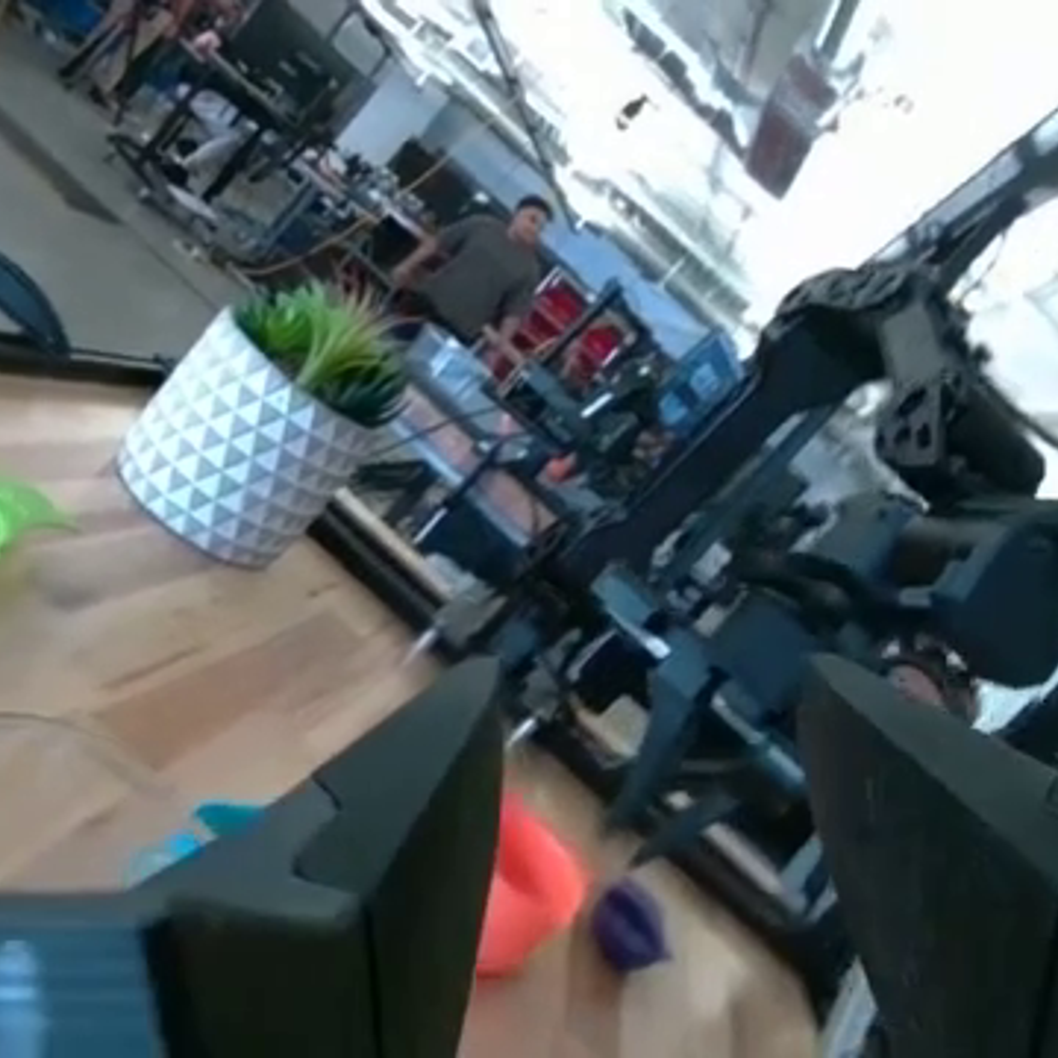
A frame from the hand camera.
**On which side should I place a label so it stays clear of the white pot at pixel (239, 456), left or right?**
Right

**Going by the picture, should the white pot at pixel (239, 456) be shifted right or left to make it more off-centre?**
Left

